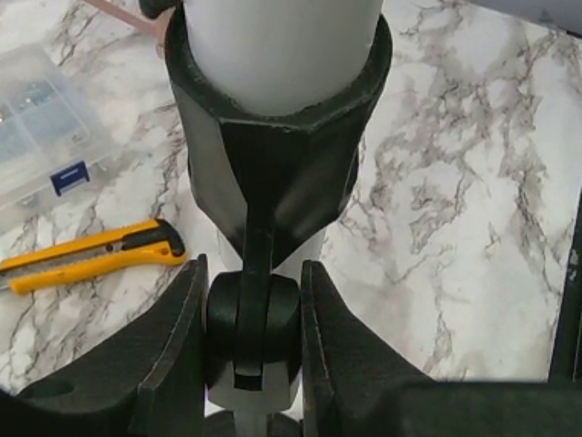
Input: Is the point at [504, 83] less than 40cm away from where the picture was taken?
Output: no
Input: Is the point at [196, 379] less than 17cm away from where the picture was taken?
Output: yes
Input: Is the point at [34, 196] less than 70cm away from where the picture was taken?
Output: yes
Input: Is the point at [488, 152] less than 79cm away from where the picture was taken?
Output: yes
